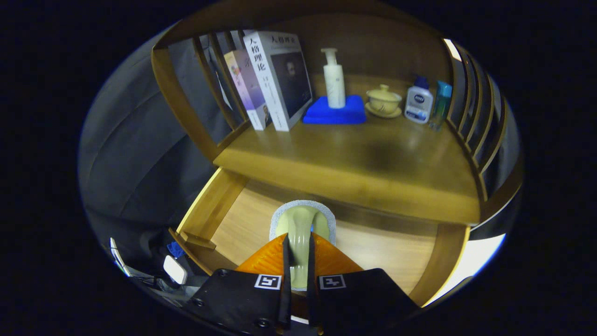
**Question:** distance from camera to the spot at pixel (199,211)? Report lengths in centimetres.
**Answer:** 25.5

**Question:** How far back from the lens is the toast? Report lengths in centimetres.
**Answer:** No toast in this image.

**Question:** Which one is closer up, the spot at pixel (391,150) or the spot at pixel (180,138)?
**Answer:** spot at pixel (391,150)

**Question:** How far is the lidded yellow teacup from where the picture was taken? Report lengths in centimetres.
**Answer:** 24.6

